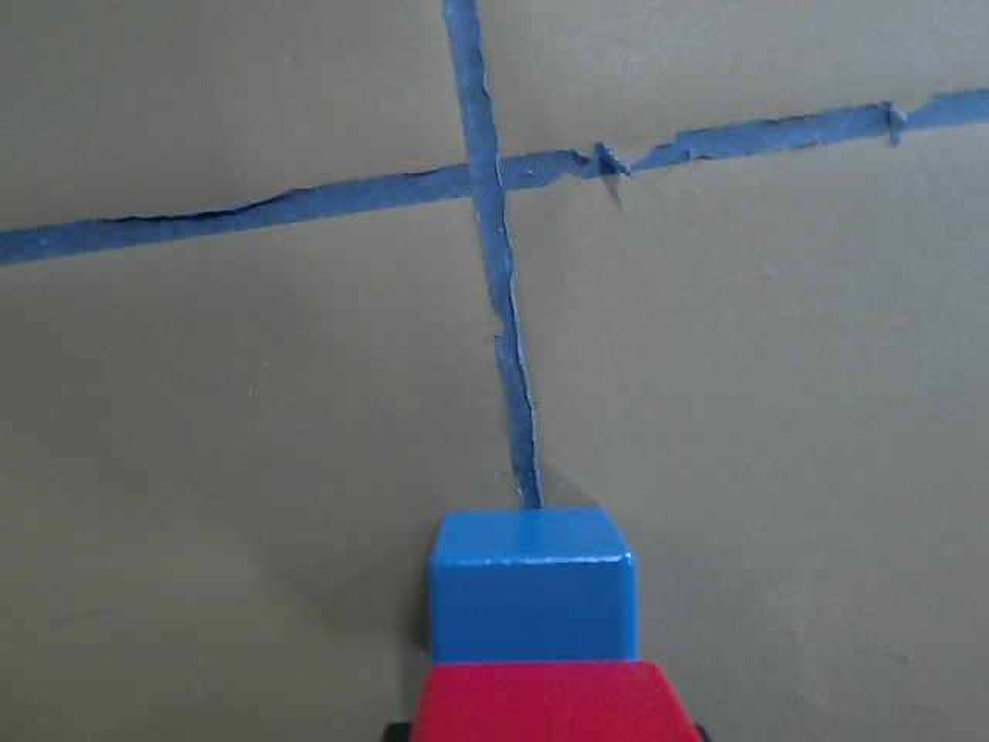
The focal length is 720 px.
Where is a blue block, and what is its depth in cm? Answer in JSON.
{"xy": [533, 586], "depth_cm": 17.0}
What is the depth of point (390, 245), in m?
0.22
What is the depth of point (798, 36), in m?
0.22
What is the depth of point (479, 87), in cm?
21.6
